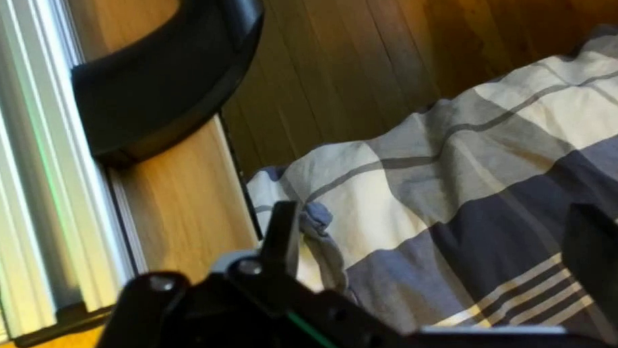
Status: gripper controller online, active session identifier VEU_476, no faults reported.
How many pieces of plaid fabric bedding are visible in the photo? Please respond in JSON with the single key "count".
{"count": 1}
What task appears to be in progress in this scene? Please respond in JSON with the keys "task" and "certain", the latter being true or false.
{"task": "possibly reaching toward or handling the patterned cloth", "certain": false}
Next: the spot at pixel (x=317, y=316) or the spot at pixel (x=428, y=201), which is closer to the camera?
The spot at pixel (x=317, y=316)
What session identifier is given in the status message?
The session identifier given is VEU_476.
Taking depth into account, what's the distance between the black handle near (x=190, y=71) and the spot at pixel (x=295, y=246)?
7.7 centimetres
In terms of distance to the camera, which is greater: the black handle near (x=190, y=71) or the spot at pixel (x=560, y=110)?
The spot at pixel (x=560, y=110)
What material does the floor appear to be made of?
Wooden boards
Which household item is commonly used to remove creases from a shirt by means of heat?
A clothes iron
